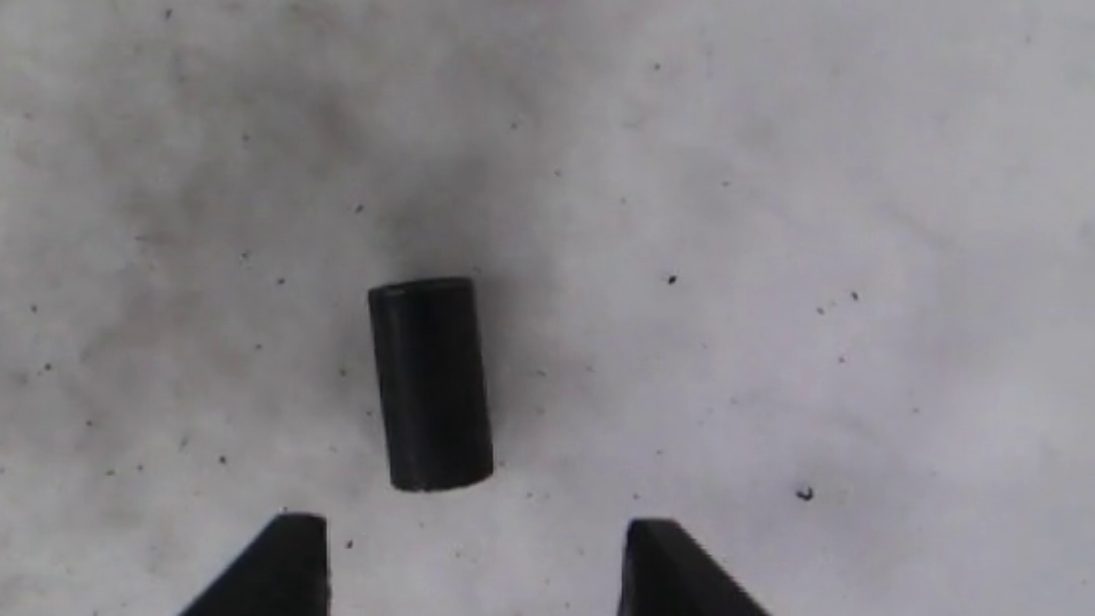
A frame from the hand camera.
the short black sleeve_width ... 0.017 m
the short black sleeve overall length ... 0.034 m
